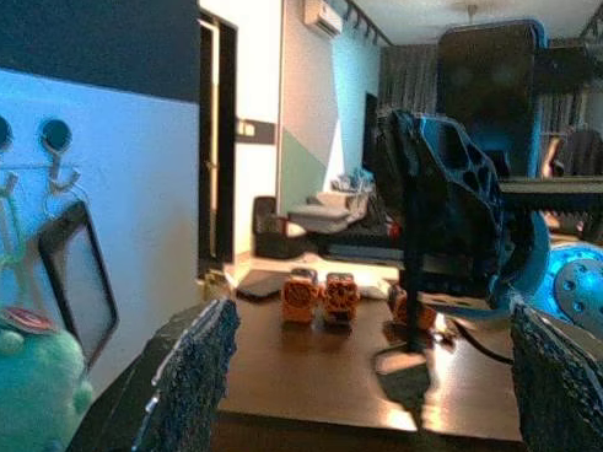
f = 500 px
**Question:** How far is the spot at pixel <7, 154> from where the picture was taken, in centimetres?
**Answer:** About 26.7 centimetres from the camera.

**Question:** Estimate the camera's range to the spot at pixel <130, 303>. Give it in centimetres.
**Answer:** Depth: 37.2 centimetres.

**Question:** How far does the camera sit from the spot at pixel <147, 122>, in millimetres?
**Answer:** About 386 millimetres from the camera.

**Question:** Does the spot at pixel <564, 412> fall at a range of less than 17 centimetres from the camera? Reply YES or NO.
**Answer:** YES

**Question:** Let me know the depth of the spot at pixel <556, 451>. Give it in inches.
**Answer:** 3.3 inches from the camera.

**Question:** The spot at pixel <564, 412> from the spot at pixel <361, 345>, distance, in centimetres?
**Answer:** Roughly 76.6 centimetres in a straight line.

